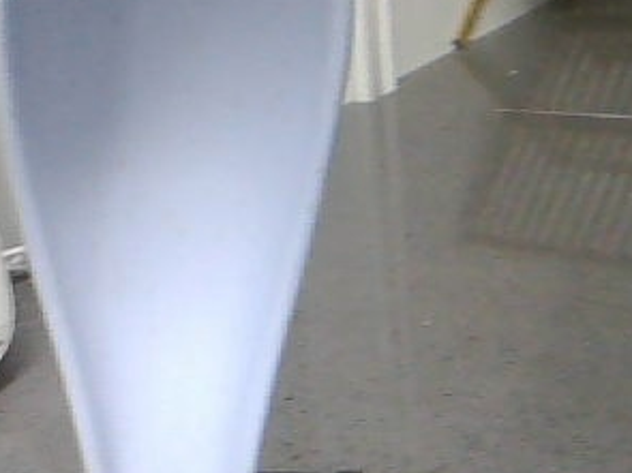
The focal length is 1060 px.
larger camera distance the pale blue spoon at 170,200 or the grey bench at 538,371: the grey bench
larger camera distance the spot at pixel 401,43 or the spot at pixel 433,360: the spot at pixel 401,43
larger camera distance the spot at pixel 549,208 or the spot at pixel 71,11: the spot at pixel 549,208
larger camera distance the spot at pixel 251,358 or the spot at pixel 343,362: the spot at pixel 343,362
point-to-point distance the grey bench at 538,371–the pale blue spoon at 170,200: 57 cm
